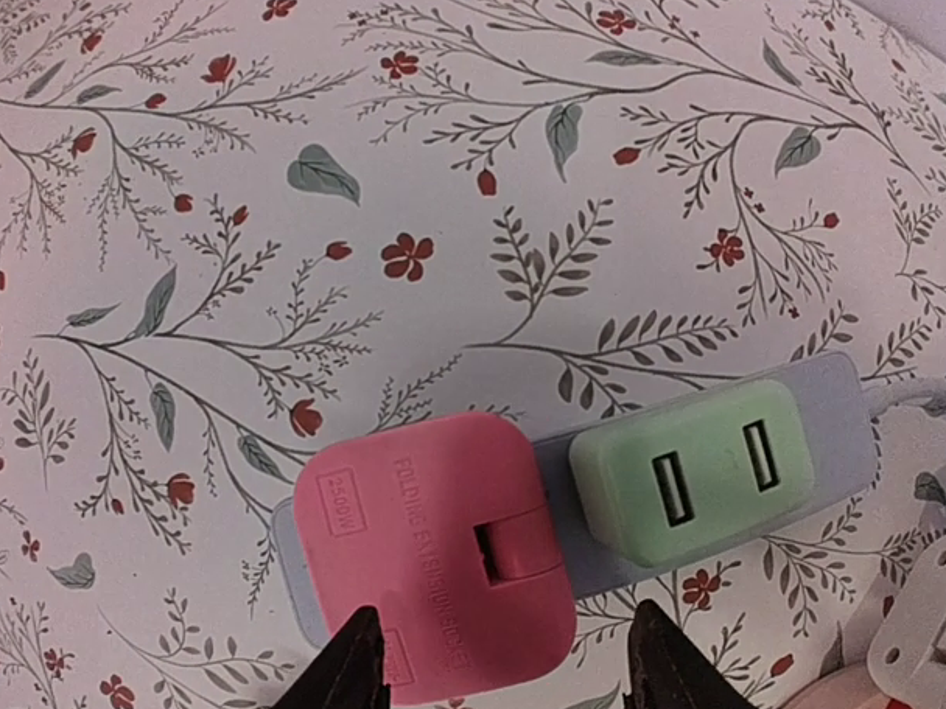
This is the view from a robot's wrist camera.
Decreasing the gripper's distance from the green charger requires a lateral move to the right.
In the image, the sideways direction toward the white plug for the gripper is right.
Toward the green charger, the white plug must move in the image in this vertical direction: up.
